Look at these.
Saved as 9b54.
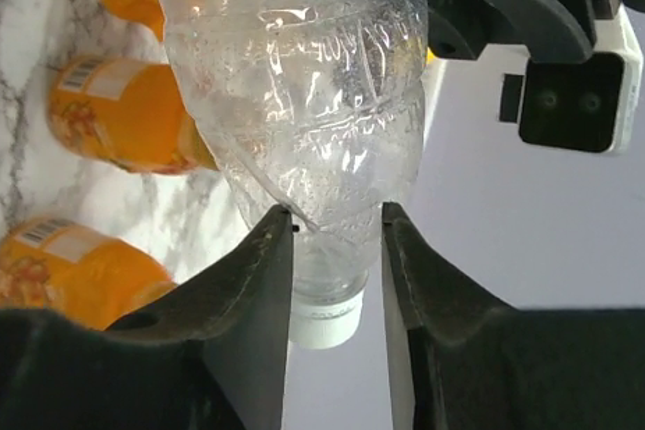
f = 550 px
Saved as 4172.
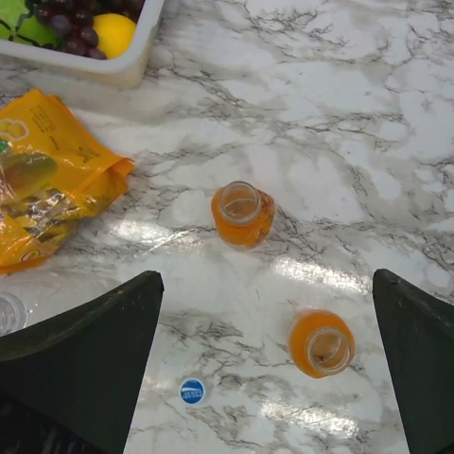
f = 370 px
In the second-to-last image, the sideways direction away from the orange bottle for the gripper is right.
